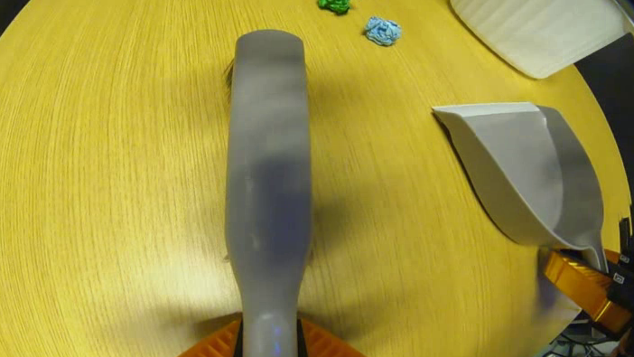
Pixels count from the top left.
From where the camera sits, does the desktop located at (75, 173) lie nearer than the spot at pixel (395, 54)? Answer: yes
What is the distance between the camera and the spot at pixel (362, 343), in cm? Answer: approx. 14.9 cm
Can you tell how far the spot at pixel (440, 273) is from the camera, in cm? Answer: approx. 17.6 cm
Give the depth of the spot at pixel (157, 53) relative to the camera. Use cm. Answer: approx. 16.6 cm
What is the depth value of the spot at pixel (239, 230), in cm? Answer: approx. 10.1 cm
Can you measure the spot at pixel (466, 278) to the desktop located at (75, 173), in cm? Answer: approx. 27.9 cm
Distance of the spot at pixel (421, 67) from the lens, in cm? Answer: approx. 22.7 cm
